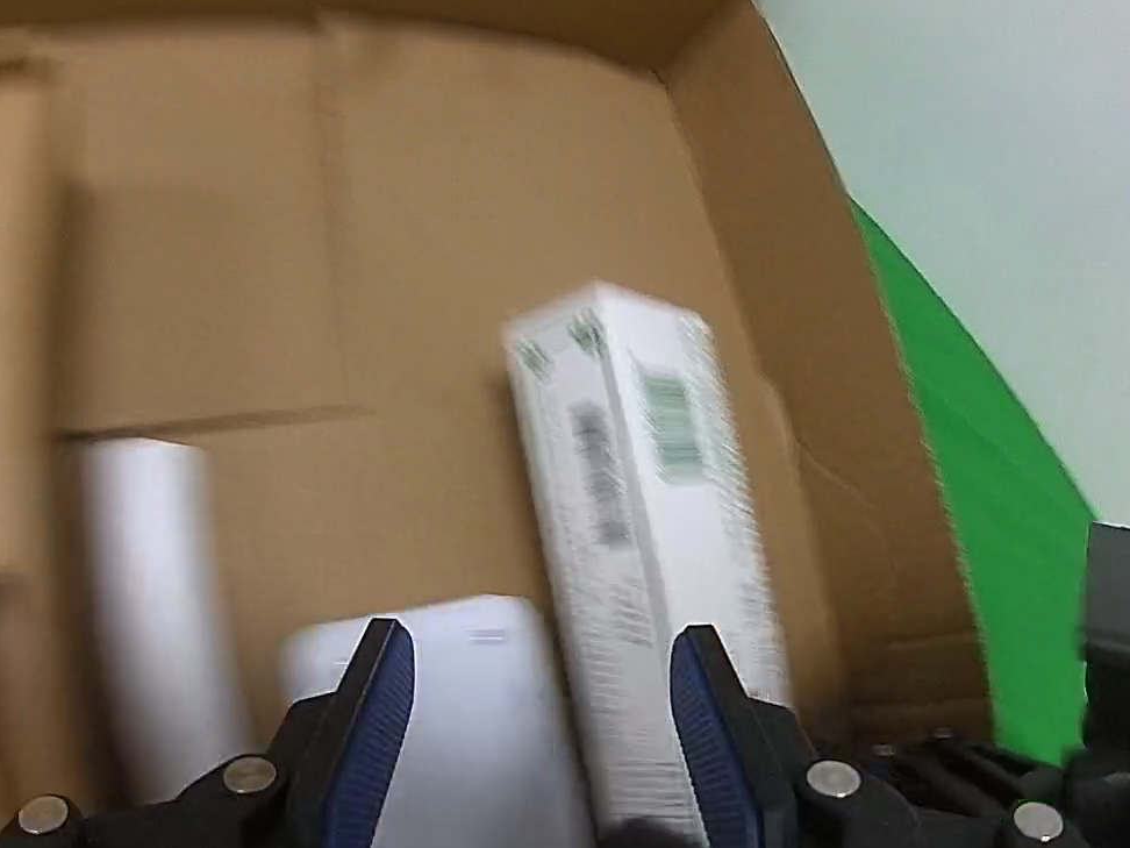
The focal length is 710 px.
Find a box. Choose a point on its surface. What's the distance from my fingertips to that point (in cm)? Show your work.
Where the fingertips would meet: at (538, 637), depth ≈ 13.1 cm
Box: at (622, 398), depth ≈ 19.3 cm
Ahead = object depth − fingertip depth = 19.3 − 13.1 = 6.2 cm
Right of the fingertips ≈ 2.3 cm
Down from the fingertips ≈ -4.9 cm
Total distance = √(ahead² + right² + down²) = √(6.2² + 2.3² + (-4.9)²) = 8.2 cm
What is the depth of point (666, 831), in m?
0.18
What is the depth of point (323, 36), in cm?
25.2
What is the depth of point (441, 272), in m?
0.24
